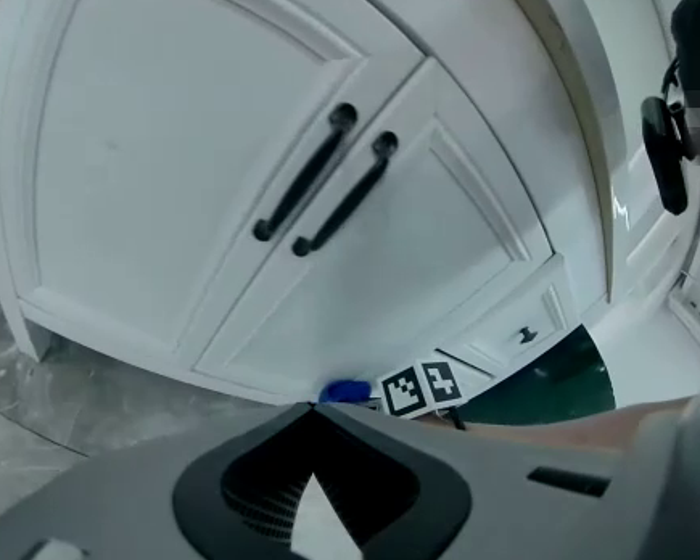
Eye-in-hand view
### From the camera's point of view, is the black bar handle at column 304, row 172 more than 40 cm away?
No.

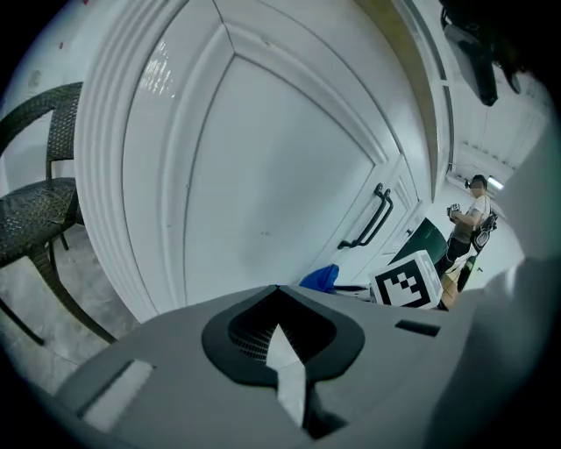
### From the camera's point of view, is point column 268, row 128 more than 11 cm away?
No.

